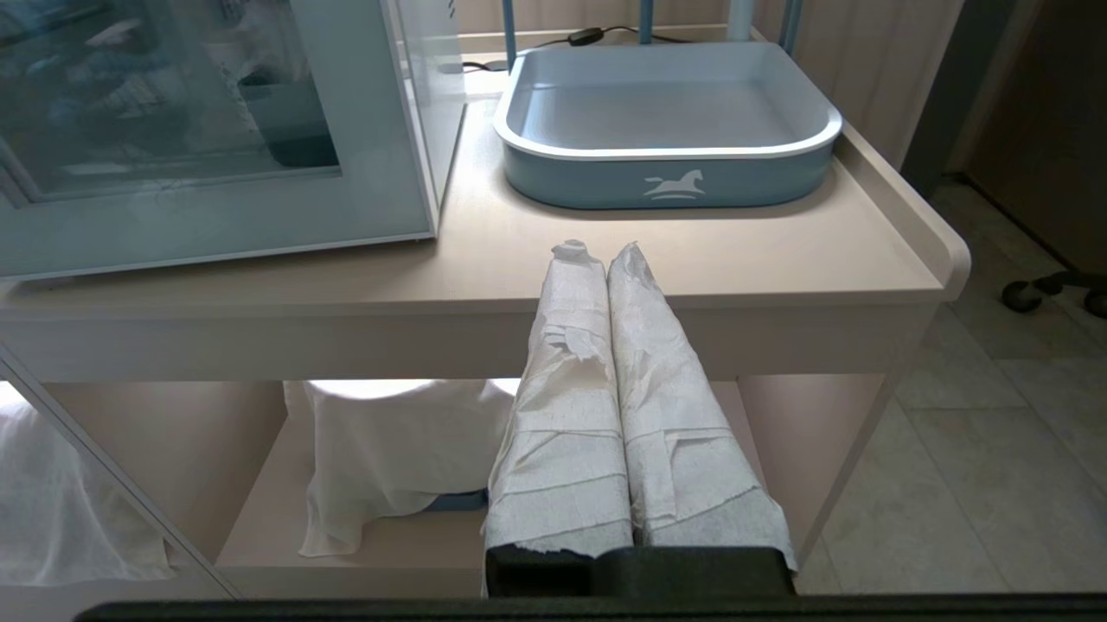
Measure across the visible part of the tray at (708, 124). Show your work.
True size ≈ 33.3 cm
Edges: (497, 132), (841, 120)
Size in the image = √((841 - 497)² + (132 - 120)²) = 344 px
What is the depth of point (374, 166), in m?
0.45
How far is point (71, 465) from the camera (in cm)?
77.9
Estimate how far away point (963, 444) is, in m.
1.34
